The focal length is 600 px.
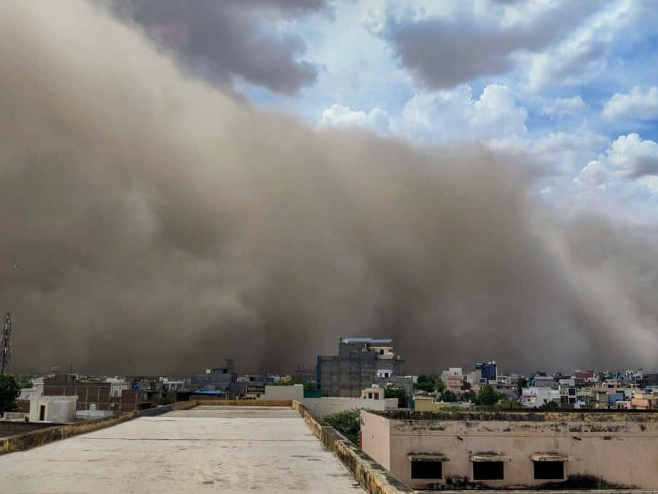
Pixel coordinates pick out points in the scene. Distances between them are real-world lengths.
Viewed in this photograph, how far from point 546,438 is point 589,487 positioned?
6.35 ft

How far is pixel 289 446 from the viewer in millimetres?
13786

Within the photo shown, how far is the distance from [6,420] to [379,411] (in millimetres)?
39280

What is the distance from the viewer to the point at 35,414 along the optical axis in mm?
47634

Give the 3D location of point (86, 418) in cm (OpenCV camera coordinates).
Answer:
(-2142, 1515, 5243)

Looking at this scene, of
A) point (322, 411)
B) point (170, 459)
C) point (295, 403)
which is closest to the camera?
point (170, 459)

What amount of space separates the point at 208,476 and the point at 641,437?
53.4 ft

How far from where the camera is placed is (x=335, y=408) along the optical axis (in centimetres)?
7487

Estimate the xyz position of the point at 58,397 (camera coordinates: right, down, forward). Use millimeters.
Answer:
(-23588, 13148, 51575)

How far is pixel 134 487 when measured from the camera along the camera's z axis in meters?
8.13

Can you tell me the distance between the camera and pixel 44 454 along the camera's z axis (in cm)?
1125

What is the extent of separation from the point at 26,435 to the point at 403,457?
11.3m

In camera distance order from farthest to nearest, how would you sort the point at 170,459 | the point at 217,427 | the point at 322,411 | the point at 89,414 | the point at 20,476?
the point at 322,411 → the point at 89,414 → the point at 217,427 → the point at 170,459 → the point at 20,476

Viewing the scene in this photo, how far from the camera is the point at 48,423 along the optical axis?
44437mm

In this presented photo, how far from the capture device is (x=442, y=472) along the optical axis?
18920 mm

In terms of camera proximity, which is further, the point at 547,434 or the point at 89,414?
the point at 89,414

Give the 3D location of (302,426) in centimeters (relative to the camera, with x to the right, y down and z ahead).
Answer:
(-92, 610, 2041)

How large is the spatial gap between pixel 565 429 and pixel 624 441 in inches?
78.3

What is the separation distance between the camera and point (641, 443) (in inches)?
779

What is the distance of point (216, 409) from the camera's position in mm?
32897

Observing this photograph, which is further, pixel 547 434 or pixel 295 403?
pixel 295 403

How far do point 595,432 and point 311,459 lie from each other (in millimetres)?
12416

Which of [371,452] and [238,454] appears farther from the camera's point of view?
[371,452]
